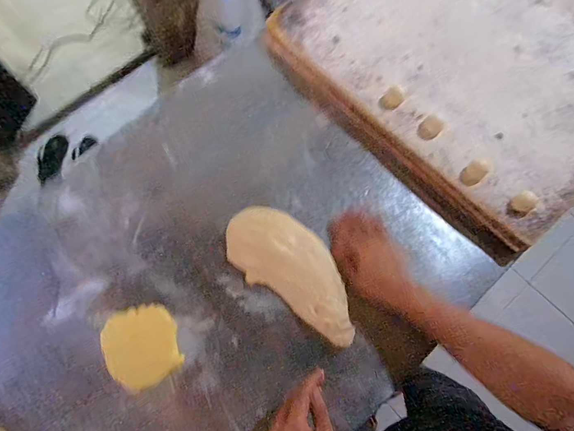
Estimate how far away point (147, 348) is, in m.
0.49
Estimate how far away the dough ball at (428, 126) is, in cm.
53.4
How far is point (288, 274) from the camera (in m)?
0.51
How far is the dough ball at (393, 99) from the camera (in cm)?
54.7
